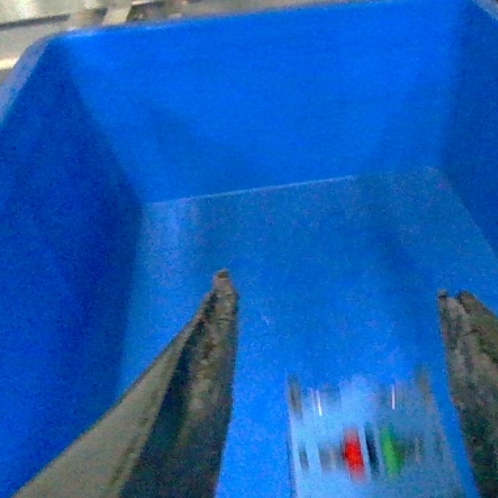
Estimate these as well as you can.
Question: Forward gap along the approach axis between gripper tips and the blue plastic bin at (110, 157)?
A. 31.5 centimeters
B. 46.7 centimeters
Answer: A.

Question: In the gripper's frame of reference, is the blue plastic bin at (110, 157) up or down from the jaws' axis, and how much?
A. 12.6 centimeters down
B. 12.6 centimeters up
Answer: A.

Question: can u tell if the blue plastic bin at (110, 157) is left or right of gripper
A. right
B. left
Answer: B.

